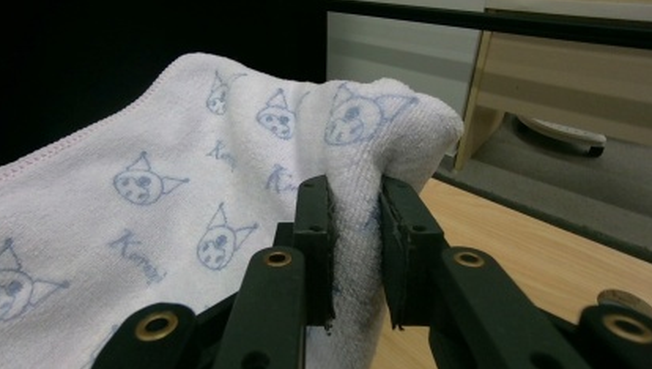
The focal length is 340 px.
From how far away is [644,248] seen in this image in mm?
1147

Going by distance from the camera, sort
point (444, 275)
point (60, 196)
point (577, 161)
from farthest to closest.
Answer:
point (577, 161), point (60, 196), point (444, 275)

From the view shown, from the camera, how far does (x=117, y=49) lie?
0.796 m

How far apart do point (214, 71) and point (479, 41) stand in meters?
1.284

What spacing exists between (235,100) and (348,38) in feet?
4.727

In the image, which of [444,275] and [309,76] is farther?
[309,76]

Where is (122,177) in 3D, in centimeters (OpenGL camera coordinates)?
(-8.7, 0.3, -14.5)

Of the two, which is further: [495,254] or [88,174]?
[495,254]

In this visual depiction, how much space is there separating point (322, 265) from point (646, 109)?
1.421 meters

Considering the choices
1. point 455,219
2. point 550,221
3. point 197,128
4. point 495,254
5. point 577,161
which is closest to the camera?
point 197,128

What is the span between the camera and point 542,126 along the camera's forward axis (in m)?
1.627

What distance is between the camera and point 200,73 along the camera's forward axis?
0.178 meters

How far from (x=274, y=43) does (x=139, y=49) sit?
0.466 metres

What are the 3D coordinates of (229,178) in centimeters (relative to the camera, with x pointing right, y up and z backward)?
(-4.2, 0.2, -14.9)

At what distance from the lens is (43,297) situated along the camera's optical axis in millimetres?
109

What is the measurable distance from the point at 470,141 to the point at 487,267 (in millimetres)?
1568

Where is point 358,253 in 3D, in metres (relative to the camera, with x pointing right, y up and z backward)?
(0.008, -0.018, -0.090)

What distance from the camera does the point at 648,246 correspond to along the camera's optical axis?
3.794 ft

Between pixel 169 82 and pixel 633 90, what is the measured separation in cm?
137.9

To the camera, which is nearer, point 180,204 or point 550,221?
point 180,204

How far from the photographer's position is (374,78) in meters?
1.507

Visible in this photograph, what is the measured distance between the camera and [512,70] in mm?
1222

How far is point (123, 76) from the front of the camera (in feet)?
2.736
